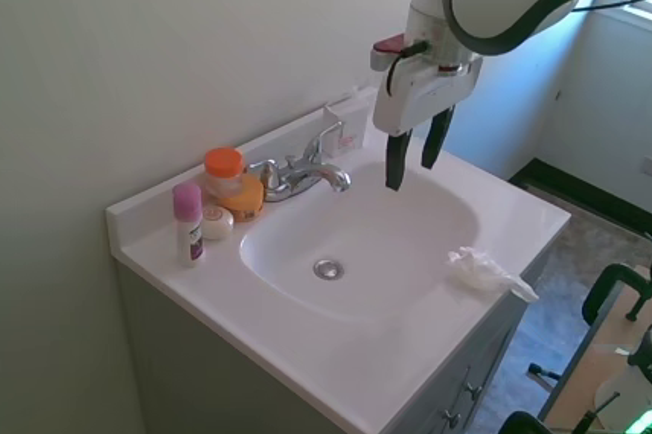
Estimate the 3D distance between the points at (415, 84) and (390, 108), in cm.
3.8
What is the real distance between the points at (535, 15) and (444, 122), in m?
0.278
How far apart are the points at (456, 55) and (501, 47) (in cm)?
12.6
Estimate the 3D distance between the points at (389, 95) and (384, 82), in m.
0.015
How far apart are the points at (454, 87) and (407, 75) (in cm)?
12.4
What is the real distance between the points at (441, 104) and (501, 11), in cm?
22.0
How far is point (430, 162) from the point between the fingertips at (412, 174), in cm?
4.1
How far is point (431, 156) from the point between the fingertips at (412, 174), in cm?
4.4
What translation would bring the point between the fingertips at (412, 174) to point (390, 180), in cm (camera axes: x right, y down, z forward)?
-3.2, 1.4, -3.4
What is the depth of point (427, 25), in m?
0.663
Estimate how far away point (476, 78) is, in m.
0.796
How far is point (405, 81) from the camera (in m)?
0.658
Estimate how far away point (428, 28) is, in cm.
66.4
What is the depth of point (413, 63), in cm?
67.5
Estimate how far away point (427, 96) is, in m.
0.710
